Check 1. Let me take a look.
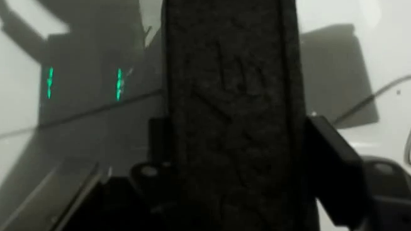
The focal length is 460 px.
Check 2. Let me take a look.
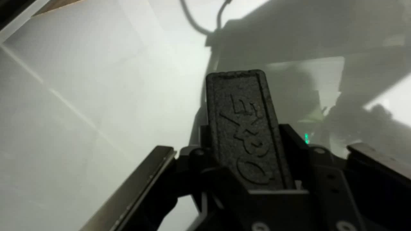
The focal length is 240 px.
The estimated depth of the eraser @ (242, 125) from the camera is 158 millimeters.
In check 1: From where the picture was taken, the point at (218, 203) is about 151 millimeters away.
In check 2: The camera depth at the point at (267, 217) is 76 millimeters.
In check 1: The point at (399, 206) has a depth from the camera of 107 millimeters.
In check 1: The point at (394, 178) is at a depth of 127 millimeters.
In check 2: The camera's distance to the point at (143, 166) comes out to 109 millimeters.
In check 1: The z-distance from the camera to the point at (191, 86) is 155 millimeters.
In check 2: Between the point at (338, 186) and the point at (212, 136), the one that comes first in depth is the point at (338, 186).
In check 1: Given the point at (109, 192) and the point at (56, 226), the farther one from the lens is the point at (109, 192).
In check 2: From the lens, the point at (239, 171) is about 143 millimeters away.
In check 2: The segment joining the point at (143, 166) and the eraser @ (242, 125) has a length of 75 millimeters.
